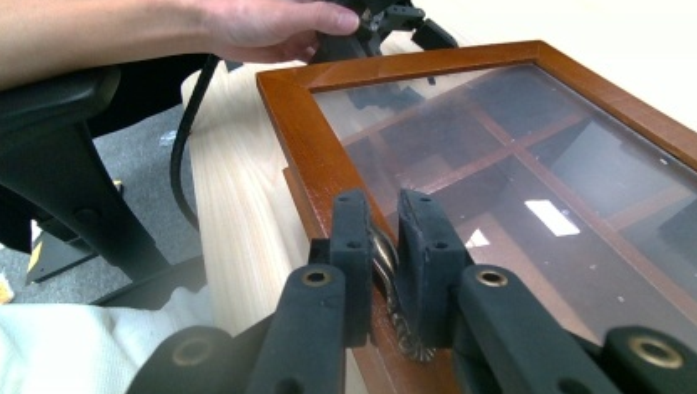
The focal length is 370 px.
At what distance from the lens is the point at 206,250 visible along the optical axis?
28.8 centimetres

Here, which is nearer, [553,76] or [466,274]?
[466,274]

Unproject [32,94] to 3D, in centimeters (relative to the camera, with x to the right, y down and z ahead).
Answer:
(-25.4, -8.2, 29.1)

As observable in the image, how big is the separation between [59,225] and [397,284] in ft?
5.02

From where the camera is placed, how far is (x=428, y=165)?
194 millimetres

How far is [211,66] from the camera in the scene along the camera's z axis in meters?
0.35

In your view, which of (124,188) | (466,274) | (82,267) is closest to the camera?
(466,274)

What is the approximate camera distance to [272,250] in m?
0.27

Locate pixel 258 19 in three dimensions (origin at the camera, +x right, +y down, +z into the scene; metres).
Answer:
(-0.067, -0.132, 0.270)

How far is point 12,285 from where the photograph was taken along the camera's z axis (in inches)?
49.85

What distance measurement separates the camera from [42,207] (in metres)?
0.38

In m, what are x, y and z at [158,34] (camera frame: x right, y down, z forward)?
(-0.154, -0.131, 0.293)

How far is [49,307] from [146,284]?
0.13 metres

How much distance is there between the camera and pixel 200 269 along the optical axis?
451 millimetres

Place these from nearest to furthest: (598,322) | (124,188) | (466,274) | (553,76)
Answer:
1. (466,274)
2. (598,322)
3. (553,76)
4. (124,188)

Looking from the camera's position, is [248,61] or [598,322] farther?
[248,61]

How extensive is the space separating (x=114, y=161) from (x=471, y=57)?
5.646 feet

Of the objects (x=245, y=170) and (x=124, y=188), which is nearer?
(x=245, y=170)

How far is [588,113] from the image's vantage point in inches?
9.12

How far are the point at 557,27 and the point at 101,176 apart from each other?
0.48 m

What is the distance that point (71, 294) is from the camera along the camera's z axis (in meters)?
1.19

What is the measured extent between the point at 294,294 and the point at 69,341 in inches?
13.26

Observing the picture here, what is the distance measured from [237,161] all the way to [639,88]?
0.34 metres
